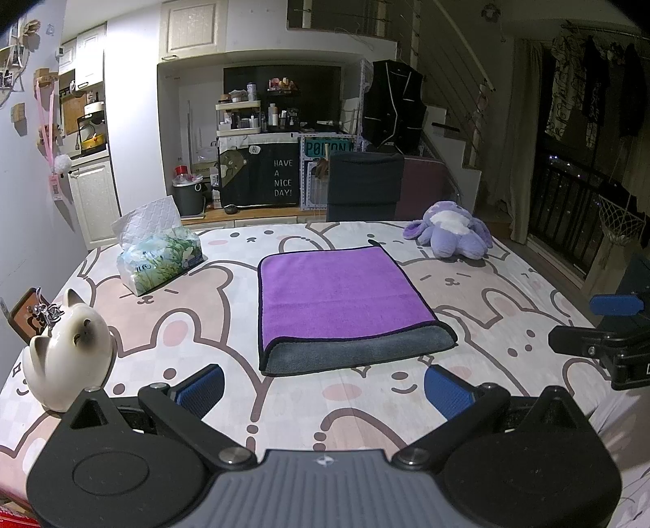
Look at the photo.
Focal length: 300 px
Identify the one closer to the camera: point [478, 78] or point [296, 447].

Point [296, 447].

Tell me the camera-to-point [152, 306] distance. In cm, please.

Roughly 50 centimeters.

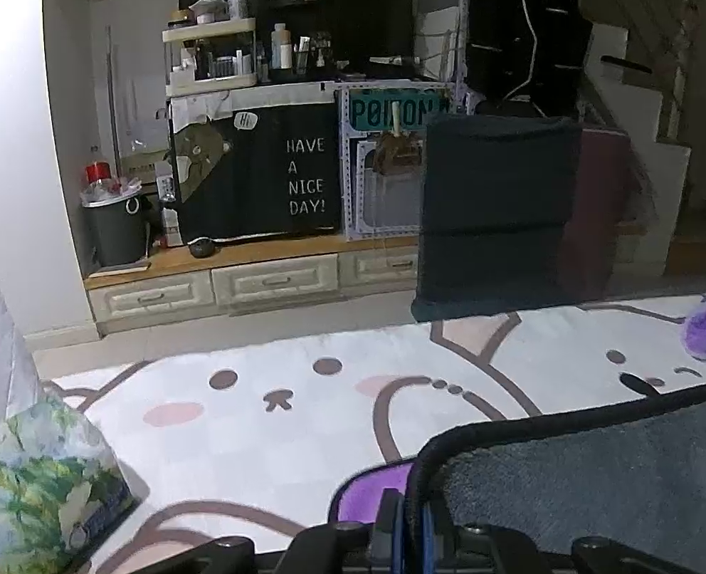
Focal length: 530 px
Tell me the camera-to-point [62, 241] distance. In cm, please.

Roughly 178 centimeters.

